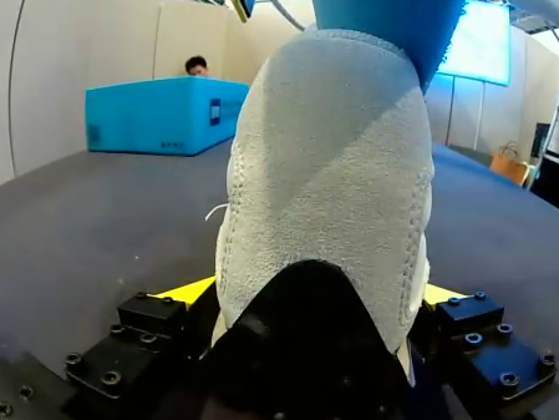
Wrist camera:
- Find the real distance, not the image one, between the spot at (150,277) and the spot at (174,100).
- Around 35.6 cm.
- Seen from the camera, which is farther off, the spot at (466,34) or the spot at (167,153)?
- The spot at (466,34).
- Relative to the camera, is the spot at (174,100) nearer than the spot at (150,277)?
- Nope.
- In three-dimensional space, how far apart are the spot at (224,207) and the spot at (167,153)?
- Around 26.5 cm.
